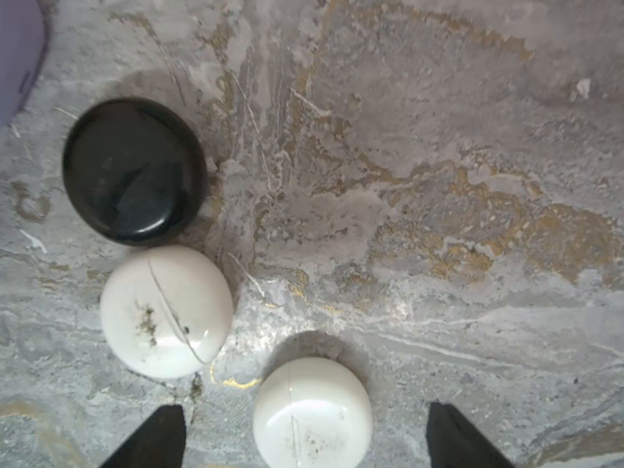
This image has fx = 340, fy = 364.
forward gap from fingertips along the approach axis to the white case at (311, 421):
0.025 m
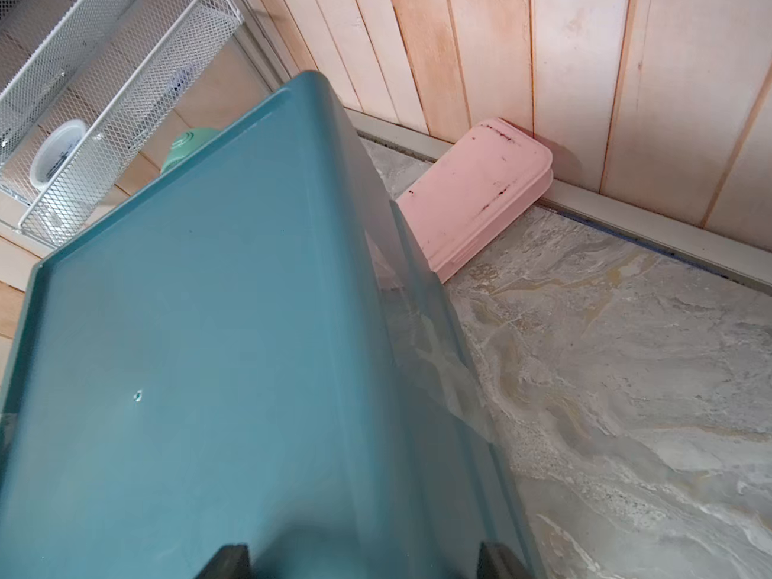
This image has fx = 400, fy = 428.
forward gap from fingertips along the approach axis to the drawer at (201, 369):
0.048 m
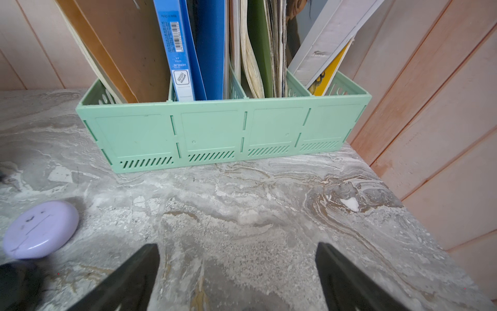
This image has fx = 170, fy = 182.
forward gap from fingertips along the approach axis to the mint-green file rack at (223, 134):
0.133 m
